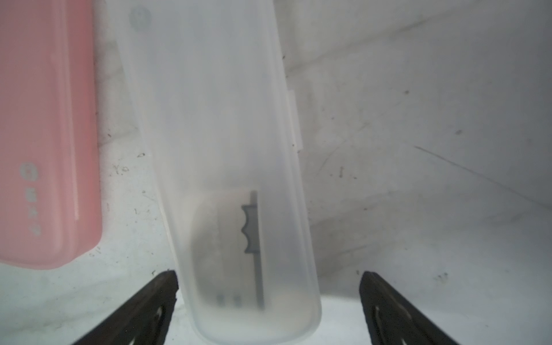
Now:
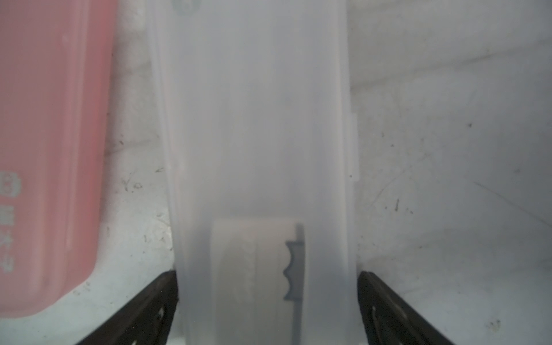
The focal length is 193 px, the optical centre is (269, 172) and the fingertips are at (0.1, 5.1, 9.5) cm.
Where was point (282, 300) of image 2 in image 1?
[243, 253]
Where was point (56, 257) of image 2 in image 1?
[72, 226]
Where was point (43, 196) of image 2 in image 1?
[57, 180]
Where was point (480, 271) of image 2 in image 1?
[425, 229]
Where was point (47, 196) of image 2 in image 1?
[60, 180]
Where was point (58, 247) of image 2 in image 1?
[72, 219]
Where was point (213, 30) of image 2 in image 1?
[167, 35]
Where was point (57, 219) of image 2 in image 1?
[69, 197]
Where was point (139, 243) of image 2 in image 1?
[132, 215]
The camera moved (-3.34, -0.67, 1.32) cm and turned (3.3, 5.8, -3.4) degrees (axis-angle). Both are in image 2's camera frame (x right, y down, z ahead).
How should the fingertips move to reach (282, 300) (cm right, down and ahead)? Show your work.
In image 1: (243, 253)
Lens distortion: small
Without the rotation = (243, 253) rotated by (-3.3, -5.8, 3.4) degrees = (216, 266)
Parallax in x = 216 - 282 = -66 px
Pixels from centre = 216 - 269 = -53 px
Depth = (focal length * move right - pixels from centre * move ahead) / parallax = (193 * (-3.34) - (-53) * 1.32) / (-66) = (-644.62 - (-69.96)) / (-66) = -574.66 / (-66) = 8.7 cm
Right of the camera ~ 0.6 cm
Down from the camera ~ 5.4 cm
From the fingertips = (right, down, depth) - fingertips = (0.6, 5.4, 8.7) - (0.1, 5.1, 9.5) = (0.5, 0.3, -0.8) cm
Would the fingertips close on that exact spot? yes
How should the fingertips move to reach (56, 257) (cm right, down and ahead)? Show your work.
In image 1: (72, 226)
Lens distortion: small
Without the rotation = (72, 226) rotated by (-3.3, -5.8, 3.4) degrees = (19, 232)
Parallax in x = 19 - 56 = -37 px
Pixels from centre = 19 - 269 = -250 px
Depth = (focal length * move right - pixels from centre * move ahead) / parallax = (193 * (-3.34) - (-250) * 1.32) / (-37) = (-644.62 - (-330)) / (-37) = -314.62 / (-37) = 8.5 cm
Right of the camera ~ -9.4 cm
Down from the camera ~ 3.5 cm
From the fingertips = (right, down, depth) - fingertips = (-9.4, 3.5, 8.5) - (0.1, 5.1, 9.5) = (-9.5, -1.6, -1.0) cm
Would the fingertips close on that exact spot? no
